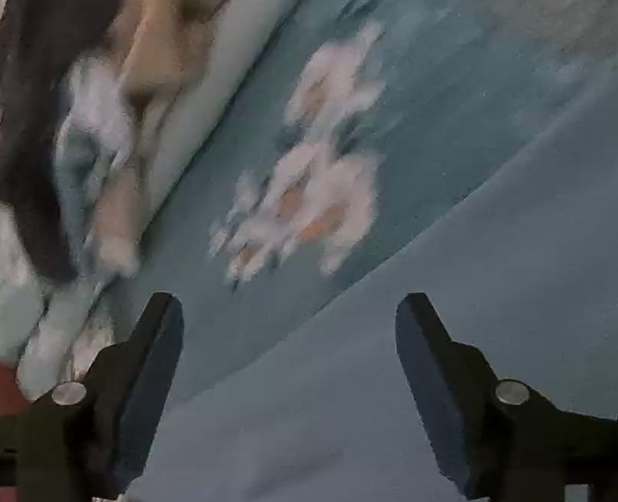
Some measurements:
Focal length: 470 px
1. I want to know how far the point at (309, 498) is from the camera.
approx. 27.7 centimeters
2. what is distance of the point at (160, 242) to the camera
approx. 48.0 centimeters
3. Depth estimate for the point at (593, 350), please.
approx. 16.3 centimeters
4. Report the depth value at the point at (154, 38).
approx. 32.8 centimeters
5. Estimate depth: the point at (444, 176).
approx. 23.1 centimeters
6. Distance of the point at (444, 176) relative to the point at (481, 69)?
approx. 5.9 centimeters
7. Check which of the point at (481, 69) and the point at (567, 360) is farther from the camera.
the point at (481, 69)
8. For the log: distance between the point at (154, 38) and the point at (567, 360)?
approx. 35.1 centimeters
